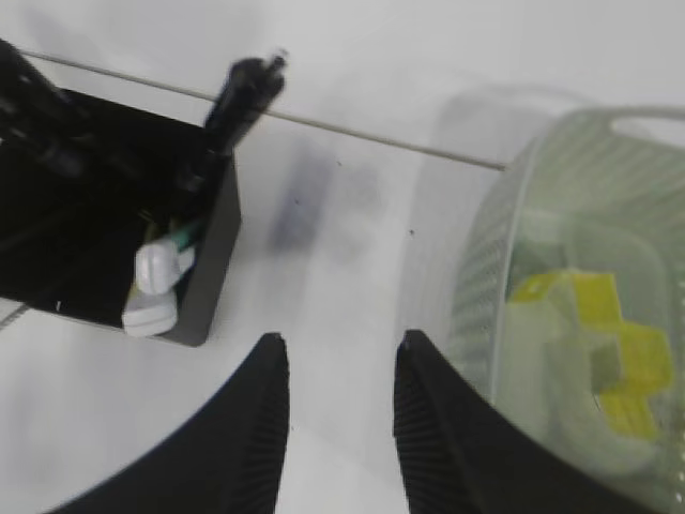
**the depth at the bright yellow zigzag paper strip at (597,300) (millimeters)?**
The depth is 273 mm.

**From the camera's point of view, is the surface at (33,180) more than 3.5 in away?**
yes

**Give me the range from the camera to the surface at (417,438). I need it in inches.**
About 3.7 in.

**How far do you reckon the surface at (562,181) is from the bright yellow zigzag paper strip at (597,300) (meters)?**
Just about 0.065 m.

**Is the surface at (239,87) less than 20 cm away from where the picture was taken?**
yes

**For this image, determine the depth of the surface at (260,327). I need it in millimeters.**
It's about 274 mm away.

